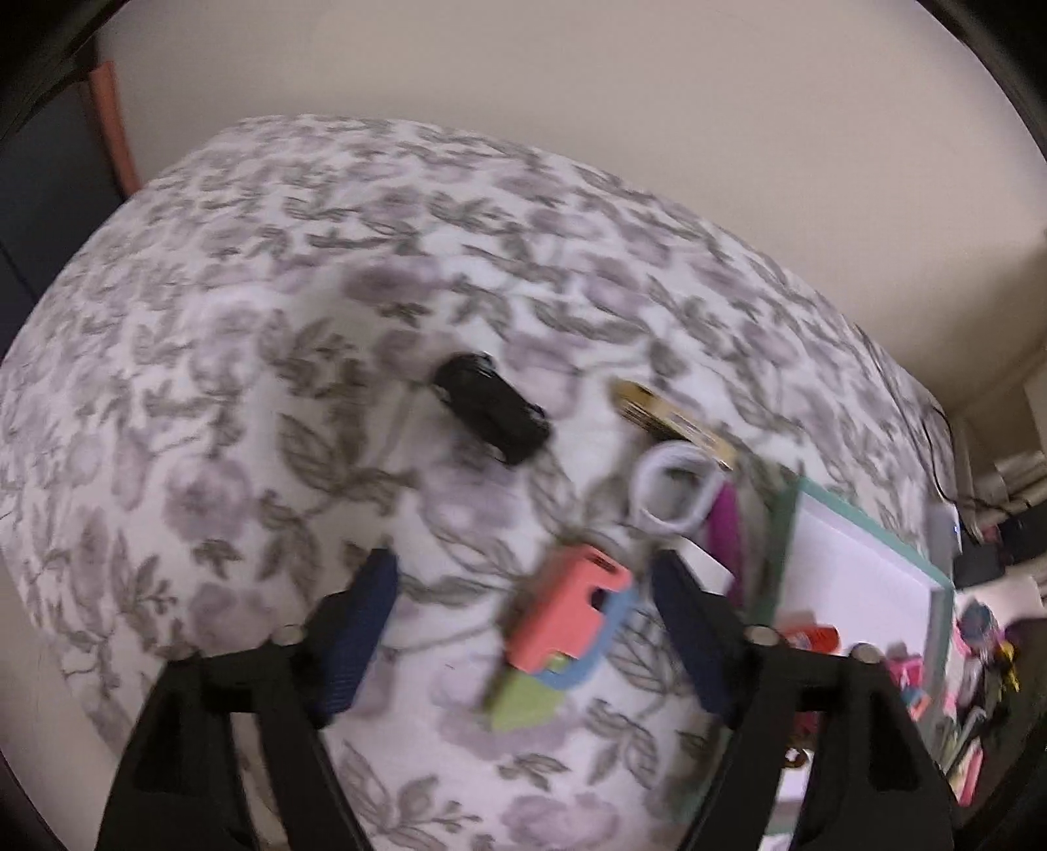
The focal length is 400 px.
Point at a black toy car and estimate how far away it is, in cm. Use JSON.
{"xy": [514, 427], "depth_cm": 20.6}
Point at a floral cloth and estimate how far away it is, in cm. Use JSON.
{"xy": [220, 415], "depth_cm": 20.6}
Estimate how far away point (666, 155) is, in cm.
34.2
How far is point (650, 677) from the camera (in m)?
0.19
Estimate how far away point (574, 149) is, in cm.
37.6
